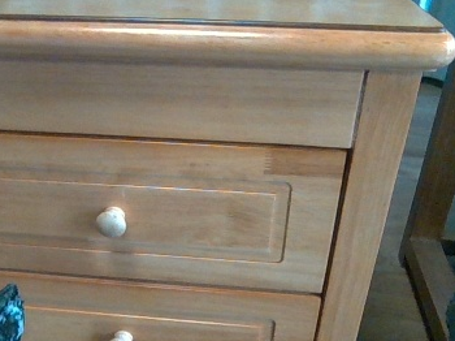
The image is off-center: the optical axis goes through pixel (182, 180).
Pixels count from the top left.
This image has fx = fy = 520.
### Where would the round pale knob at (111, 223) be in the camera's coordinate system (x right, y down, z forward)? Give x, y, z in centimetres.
[-5.9, 3.5, 42.6]

